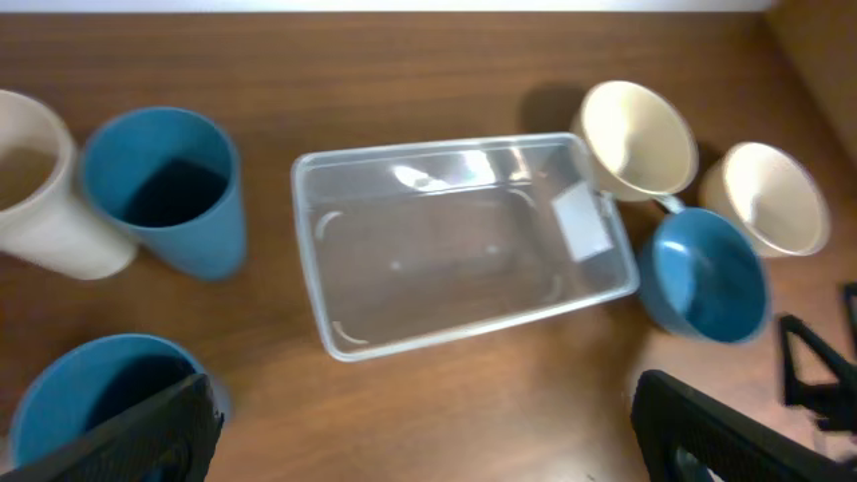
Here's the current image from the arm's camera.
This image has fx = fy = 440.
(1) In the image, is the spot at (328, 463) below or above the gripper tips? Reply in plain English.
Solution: In the image, the spot at (328, 463) is below the gripper tips.
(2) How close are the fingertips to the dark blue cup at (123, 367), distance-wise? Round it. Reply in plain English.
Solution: Around 27 cm, I'd say.
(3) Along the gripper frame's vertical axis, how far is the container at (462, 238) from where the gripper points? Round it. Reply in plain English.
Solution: It's 15 cm down in the gripper's frame.
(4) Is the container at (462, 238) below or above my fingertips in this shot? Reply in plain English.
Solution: The container at (462, 238) appears above the fingertips in the shot.
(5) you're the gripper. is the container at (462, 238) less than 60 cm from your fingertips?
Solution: yes
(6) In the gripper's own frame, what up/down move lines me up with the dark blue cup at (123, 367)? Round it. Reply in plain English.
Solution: Go 12 cm down.
